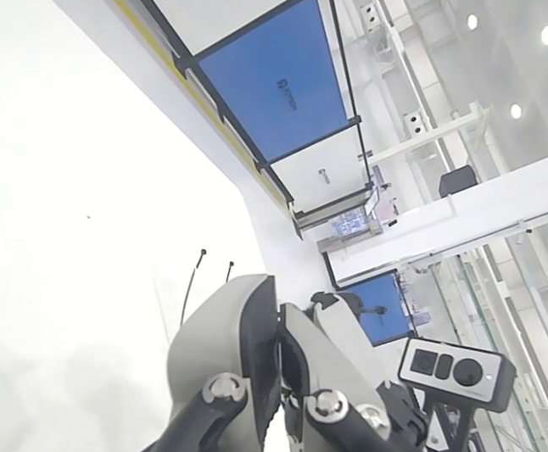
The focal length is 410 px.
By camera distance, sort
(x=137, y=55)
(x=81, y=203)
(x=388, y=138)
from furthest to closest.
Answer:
(x=388, y=138) > (x=137, y=55) > (x=81, y=203)

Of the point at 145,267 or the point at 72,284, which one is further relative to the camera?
the point at 145,267

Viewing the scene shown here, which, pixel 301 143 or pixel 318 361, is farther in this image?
pixel 301 143

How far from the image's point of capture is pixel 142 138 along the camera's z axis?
1.439 ft

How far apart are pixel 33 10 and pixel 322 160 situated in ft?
11.092

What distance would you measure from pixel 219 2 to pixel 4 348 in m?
2.344

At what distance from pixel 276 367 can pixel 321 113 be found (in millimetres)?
3108

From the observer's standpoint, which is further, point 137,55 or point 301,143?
point 301,143

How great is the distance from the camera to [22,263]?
22.3 cm

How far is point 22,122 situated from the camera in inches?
10.91

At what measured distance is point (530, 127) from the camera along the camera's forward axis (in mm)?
4128

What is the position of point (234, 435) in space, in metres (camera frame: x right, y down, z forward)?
(-0.010, 0.051, 0.086)

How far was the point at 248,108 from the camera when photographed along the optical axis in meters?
2.863

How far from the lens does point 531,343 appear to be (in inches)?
174.35

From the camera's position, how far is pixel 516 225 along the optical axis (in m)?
3.144

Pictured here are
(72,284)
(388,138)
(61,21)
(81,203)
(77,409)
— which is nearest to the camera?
(77,409)

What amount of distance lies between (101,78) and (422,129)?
4.803 metres

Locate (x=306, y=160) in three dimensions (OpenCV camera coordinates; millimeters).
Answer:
(296, -555, 3596)

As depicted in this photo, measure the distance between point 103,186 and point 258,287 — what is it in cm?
26.5

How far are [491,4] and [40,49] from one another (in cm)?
512.0

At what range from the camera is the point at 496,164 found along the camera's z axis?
4.418 m

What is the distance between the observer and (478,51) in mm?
4697

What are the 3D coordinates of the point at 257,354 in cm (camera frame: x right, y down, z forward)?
(-0.5, 3.7, 10.4)
